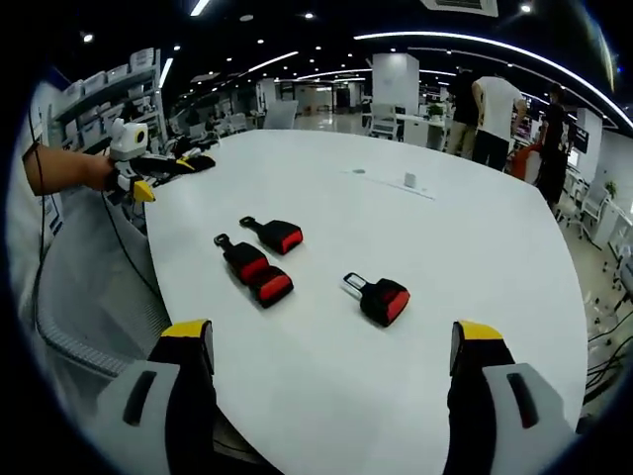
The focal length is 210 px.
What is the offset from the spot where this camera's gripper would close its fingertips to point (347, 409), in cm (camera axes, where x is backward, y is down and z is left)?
(-2.8, 10.9, -2.0)

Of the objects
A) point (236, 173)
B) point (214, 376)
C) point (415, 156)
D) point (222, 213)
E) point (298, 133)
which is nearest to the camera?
point (214, 376)

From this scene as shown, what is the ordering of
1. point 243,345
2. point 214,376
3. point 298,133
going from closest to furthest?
point 214,376, point 243,345, point 298,133

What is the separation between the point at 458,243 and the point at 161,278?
1.906 ft

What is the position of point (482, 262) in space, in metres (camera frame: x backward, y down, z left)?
(-0.311, 0.050, -0.302)

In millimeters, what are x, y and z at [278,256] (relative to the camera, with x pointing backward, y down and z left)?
(-350, 35, 75)

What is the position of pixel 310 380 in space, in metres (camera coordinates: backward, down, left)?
(-0.182, 0.152, 0.013)

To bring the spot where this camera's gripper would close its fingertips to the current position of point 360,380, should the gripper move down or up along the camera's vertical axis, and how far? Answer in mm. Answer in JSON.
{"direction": "down", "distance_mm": 90}

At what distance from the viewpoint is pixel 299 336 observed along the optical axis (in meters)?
0.228

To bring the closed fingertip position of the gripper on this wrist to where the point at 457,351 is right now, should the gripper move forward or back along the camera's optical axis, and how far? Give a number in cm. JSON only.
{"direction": "back", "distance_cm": 4.7}

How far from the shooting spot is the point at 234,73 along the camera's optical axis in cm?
492.8

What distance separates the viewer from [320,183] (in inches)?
24.48

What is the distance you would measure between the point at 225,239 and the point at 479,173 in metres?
1.075

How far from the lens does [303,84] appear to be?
6039 mm

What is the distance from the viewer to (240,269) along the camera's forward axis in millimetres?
278

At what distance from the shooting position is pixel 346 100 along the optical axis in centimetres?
633.6

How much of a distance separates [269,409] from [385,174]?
710mm

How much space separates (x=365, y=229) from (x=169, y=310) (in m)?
0.384

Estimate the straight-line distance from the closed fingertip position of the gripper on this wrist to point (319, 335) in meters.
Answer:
0.118

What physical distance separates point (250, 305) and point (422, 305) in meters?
0.237

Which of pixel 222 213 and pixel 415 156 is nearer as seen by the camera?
pixel 222 213

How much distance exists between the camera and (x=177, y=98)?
4.183 meters

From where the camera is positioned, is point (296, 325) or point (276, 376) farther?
point (296, 325)

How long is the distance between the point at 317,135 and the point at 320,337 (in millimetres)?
1392

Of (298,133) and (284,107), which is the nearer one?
(298,133)

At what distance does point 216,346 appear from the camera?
0.685 ft

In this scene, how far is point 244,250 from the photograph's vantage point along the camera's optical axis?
12.27 inches
